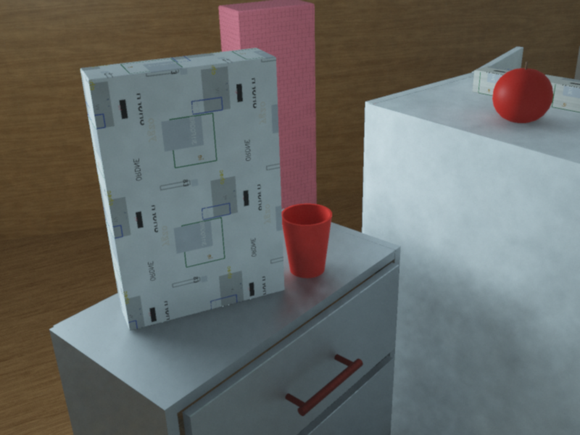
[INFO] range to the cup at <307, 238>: 81.5 cm.
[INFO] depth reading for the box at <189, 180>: 71.0 cm.
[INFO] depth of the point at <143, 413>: 67.0 cm.
